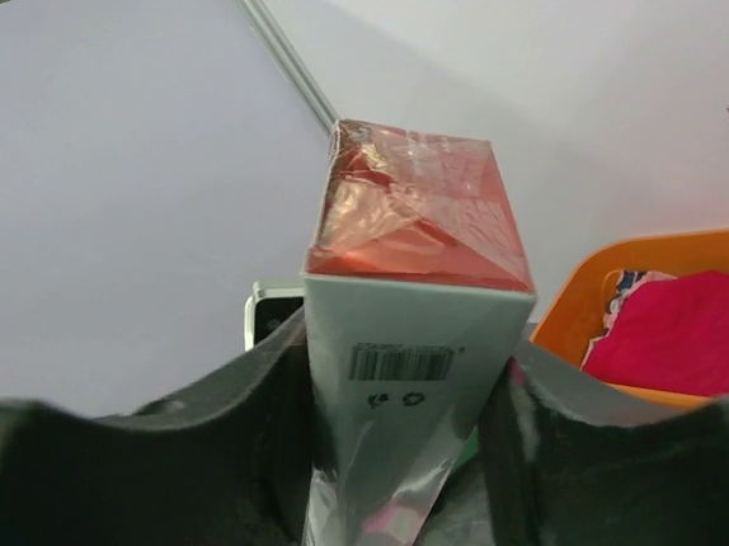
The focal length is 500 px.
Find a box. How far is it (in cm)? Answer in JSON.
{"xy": [407, 318], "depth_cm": 8.4}
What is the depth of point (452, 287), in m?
0.081
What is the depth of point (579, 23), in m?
0.593
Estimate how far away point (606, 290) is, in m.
0.762
